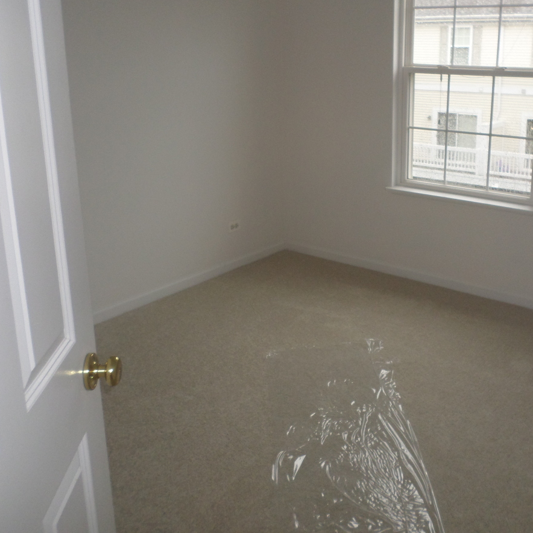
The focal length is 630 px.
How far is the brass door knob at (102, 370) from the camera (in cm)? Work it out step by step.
Edge pixels: (82, 371), (121, 371)
Real size ≈ 7.1 cm
Apparent size = 121 - 82 = 39 px
Distance = focal length * real size / apparent size = 630 * 7.1 / 39 = 114.7 cm
